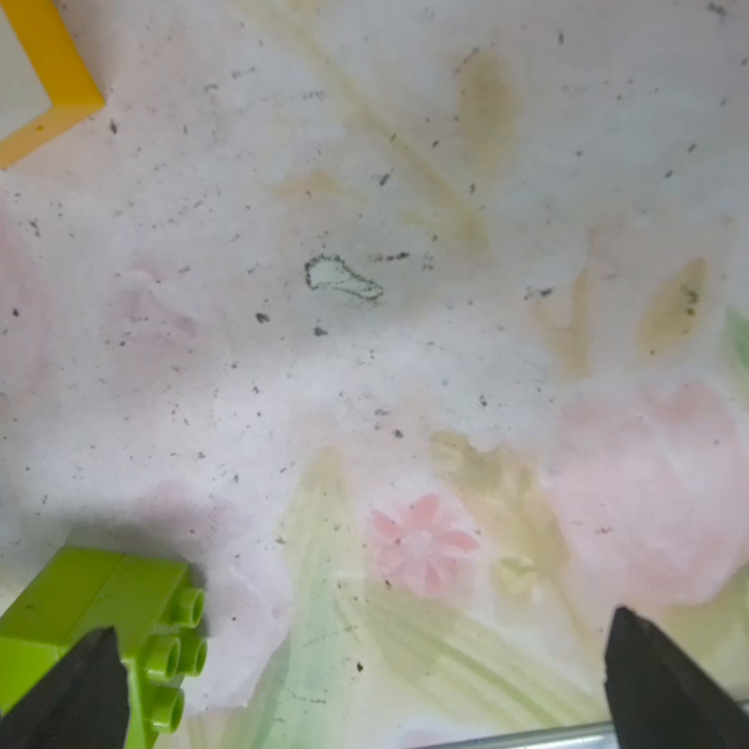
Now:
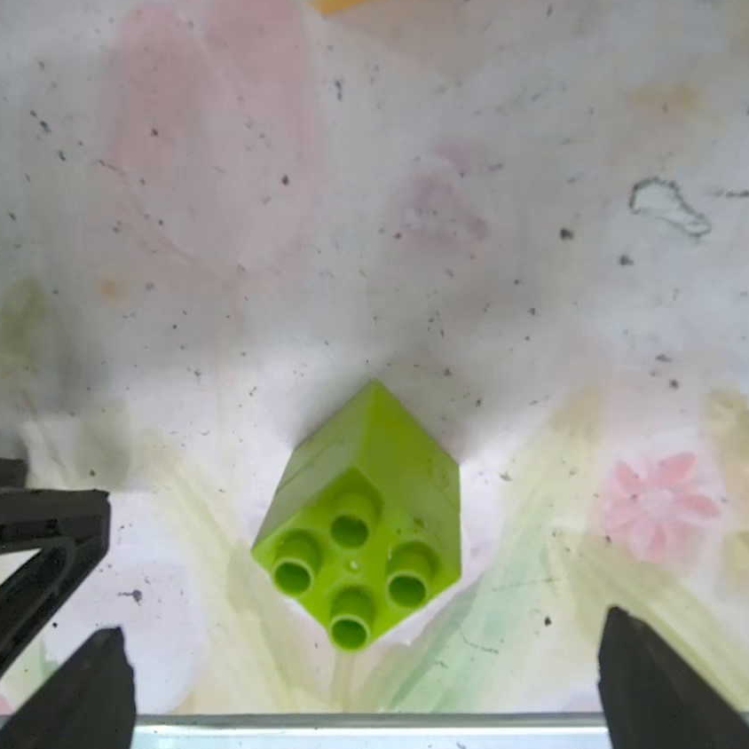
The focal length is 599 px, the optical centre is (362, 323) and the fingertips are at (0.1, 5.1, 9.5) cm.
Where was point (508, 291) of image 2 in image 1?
[230, 375]
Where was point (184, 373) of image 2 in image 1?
out of view
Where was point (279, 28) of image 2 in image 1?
out of view
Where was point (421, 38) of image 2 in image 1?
[88, 172]
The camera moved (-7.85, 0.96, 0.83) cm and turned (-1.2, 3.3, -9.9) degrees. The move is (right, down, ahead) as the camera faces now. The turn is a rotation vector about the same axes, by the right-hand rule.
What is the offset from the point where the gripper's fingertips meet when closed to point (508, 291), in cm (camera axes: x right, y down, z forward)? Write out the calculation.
In image 1: (230, 375)
Lens distortion: small
Corrected for the turn = (230, 375) rotated by (1.2, -3.3, 9.9) degrees = (188, 336)
Shift in x = 188 - 508 = -320 px
Pixels from centre = 188 - 362 = -174 px
Depth = (focal length * move right - pixels from centre * move ahead) / shift = (599 * (-7.85) - (-174) * 0.83) / (-320) = (-4702.15 - (-144.42)) / (-320) = -4557.73 / (-320) = 14.2 cm
Right of the camera = (x - centre x) * depth / focal length = (508 - 362) * 14.2 / 599 = 3.5 cm
Down from the camera = (y - centre y) * depth / focal length = (291 - 323) * 14.2 / 599 = -0.8 cm
From the fingertips = (right, down, depth) - fingertips = (3.5, -0.8, 14.2) - (0.1, 5.1, 9.5) = (3.4, -5.9, 4.7) cm
Between the fingers? no
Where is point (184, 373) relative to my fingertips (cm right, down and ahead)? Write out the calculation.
In image 1: out of view, so can't triangulate
Depth by eye ≈ 15.9 cm
Right of the camera = (x - centre x) * depth / focal length = (184 - 362) * 15.9 / 599 = -4.7 cm
Down from the camera = (y - centre y) * depth / focal length = (373 - 323) * 15.9 / 599 = 1.3 cm
From the fingertips = (right, down, depth) - fingertips = (-4.7, 1.3, 15.9) - (0.1, 5.1, 9.5) = (-4.8, -3.8, 6.4) cm
Between the fingers? no
